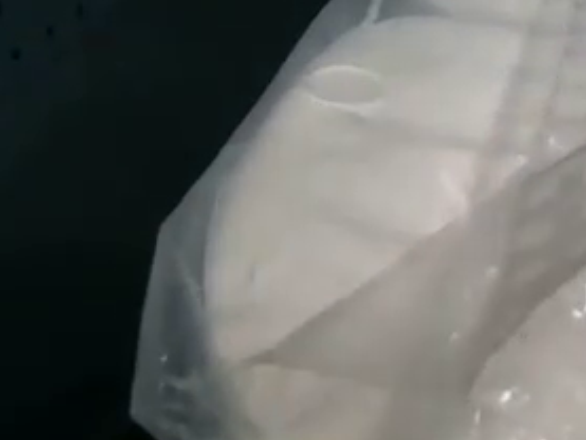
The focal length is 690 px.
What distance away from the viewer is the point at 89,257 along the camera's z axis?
30.0 centimetres

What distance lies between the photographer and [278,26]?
42.7 centimetres

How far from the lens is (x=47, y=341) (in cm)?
27.0

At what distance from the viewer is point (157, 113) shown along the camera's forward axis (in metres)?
0.371

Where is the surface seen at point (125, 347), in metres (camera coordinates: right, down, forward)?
(-0.060, 0.047, 0.266)

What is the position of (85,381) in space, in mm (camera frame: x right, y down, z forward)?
(-72, 58, 257)

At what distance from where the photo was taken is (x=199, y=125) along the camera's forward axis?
1.185 feet

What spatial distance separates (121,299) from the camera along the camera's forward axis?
283mm

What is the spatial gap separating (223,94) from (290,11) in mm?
92

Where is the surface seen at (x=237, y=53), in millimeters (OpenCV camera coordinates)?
(-29, -92, 409)

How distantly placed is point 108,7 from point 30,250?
195 mm

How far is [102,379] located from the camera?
0.844 ft

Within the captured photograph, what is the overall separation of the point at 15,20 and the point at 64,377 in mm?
211

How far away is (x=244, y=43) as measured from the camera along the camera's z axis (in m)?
0.416

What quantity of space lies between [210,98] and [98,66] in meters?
0.066

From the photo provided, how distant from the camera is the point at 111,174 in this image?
1.110 ft
